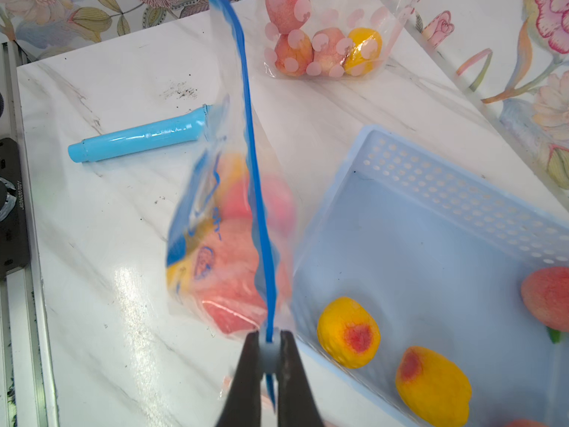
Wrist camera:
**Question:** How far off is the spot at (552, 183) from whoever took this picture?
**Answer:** ~43 cm

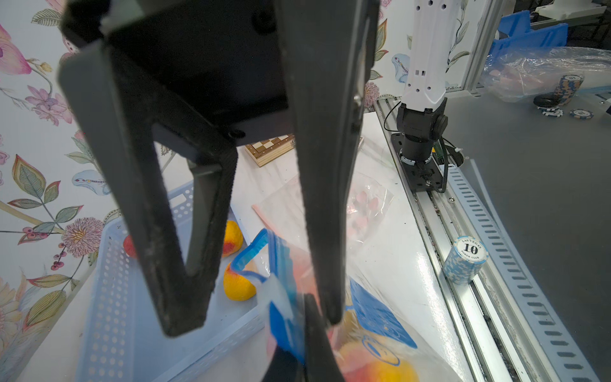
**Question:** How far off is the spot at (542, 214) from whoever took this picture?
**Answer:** ~38 cm

